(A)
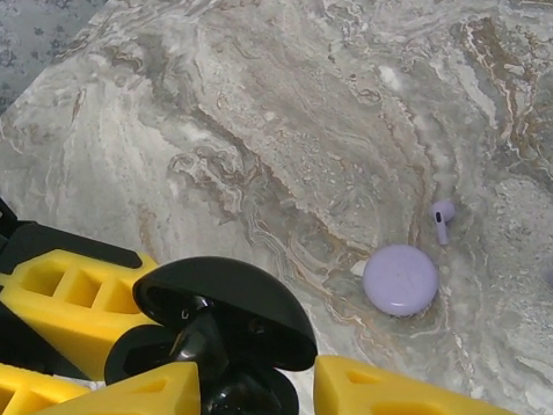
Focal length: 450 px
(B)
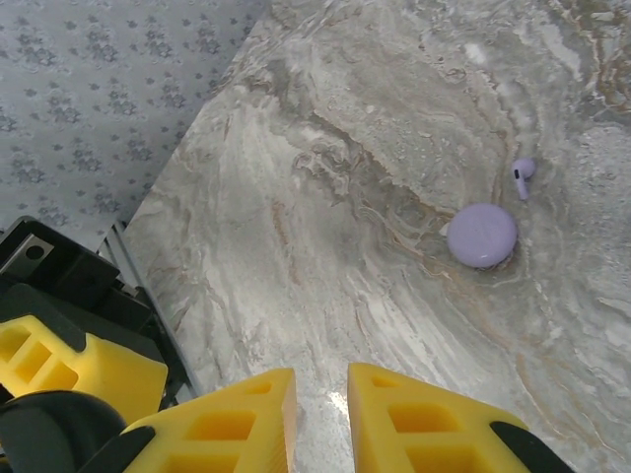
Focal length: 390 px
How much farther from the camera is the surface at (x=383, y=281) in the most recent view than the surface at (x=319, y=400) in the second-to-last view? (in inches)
9.9 in

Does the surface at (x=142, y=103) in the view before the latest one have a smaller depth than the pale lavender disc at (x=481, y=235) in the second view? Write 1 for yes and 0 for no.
0

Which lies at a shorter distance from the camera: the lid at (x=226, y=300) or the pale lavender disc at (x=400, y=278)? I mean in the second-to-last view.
the lid

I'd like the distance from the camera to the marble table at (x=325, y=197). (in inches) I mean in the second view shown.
16.4 in

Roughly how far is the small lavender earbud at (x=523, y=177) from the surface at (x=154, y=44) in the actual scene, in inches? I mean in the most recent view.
24.2 in

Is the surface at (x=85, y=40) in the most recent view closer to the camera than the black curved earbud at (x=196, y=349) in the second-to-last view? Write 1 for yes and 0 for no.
0

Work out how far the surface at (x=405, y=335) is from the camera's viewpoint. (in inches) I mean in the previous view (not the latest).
12.3 in

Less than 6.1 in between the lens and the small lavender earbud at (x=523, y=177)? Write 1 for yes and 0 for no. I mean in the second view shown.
0

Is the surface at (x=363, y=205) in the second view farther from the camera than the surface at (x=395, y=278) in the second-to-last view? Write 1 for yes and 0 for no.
1

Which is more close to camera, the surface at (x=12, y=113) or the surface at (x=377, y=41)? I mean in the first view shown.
the surface at (x=377, y=41)

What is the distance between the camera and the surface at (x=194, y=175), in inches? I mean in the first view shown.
17.1 in

